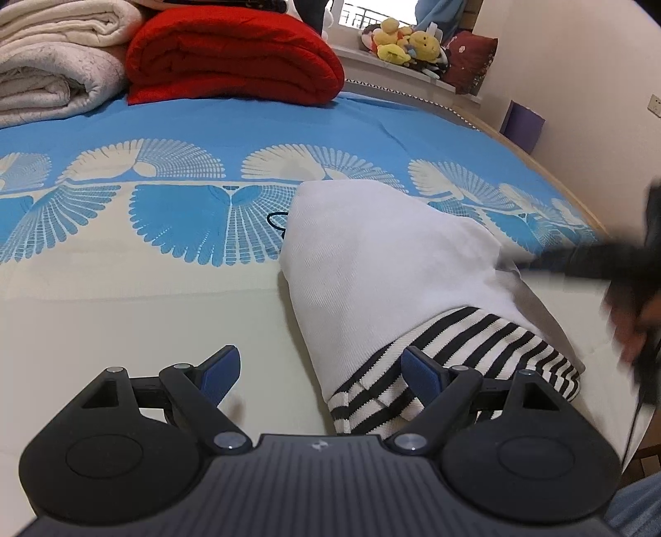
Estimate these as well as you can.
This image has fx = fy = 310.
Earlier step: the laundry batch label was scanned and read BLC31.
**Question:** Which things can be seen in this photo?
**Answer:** A bed with a patterned sheet, folded bedding, a white cloth item with a striped part, plush toys, a red cushion and black gripper parts are in view.

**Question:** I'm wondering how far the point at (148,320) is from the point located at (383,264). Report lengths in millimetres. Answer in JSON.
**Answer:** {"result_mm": 193}

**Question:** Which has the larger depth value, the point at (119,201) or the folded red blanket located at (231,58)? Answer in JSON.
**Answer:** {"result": "folded red blanket located at (231,58)"}

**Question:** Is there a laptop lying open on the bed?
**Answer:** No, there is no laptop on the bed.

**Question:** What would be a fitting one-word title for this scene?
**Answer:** Bedroom

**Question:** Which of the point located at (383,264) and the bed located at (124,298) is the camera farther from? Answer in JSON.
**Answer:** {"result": "bed"}

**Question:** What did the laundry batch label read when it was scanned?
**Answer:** The laundry batch label read BLC31.

